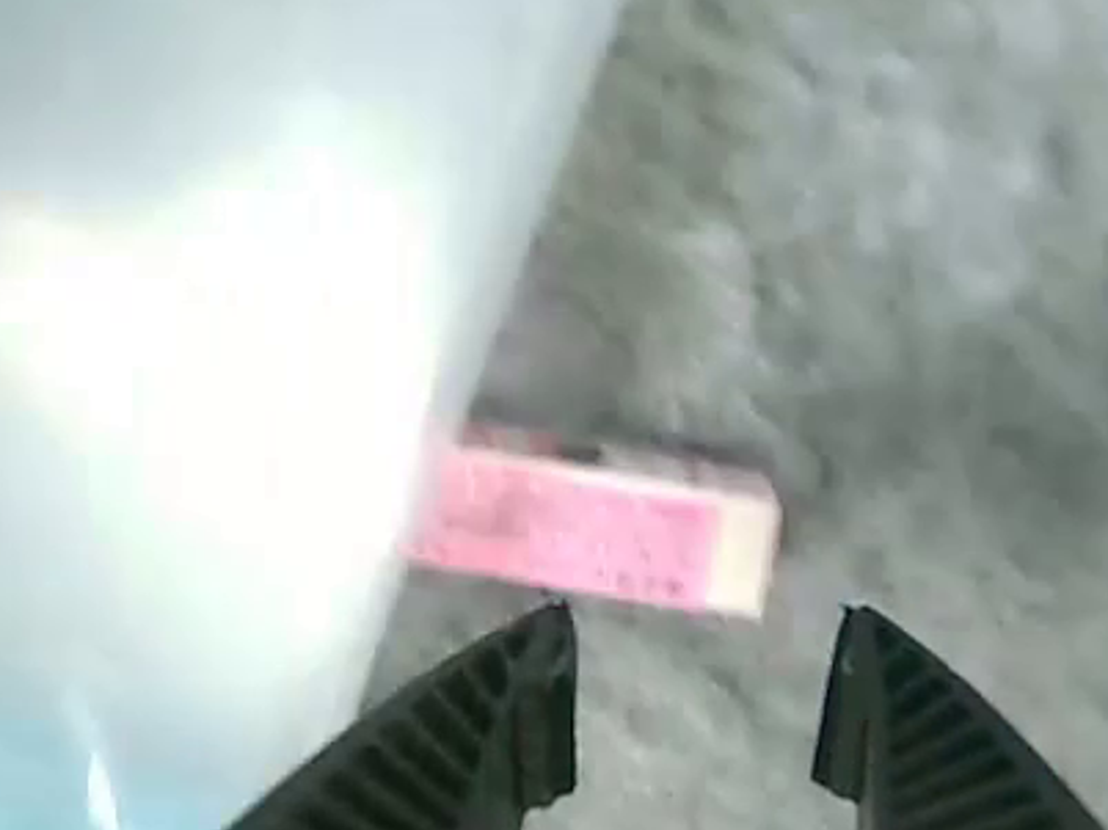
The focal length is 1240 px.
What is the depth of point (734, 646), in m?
0.18
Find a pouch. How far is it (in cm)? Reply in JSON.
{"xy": [141, 208], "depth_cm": 15.9}
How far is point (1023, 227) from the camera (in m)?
0.16
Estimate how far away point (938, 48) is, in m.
0.15
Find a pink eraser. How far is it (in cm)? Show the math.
Location: (593, 528)
Endpoints: (423, 491), (777, 545)
Size in pixels = sqrt((777 - 423)**2 + (545 - 491)**2) = 358 px
Physical size ~ 4.7 cm
Depth = focal length * physical size / size in pixels = 1240 * 4.7 / 358 = 16.3 cm
